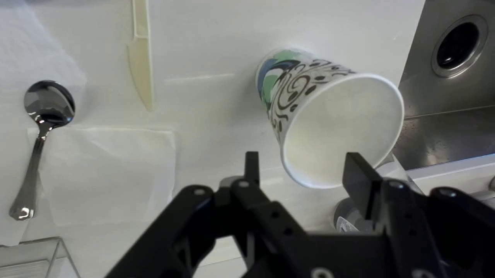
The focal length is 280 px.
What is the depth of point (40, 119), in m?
0.234
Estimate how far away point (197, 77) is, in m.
0.258
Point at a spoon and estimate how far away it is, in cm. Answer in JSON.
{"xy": [36, 162], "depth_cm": 26.2}
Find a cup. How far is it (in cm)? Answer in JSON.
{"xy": [296, 87], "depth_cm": 18.4}
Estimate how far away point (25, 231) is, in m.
0.306
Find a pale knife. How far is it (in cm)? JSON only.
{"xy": [141, 69], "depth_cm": 24.2}
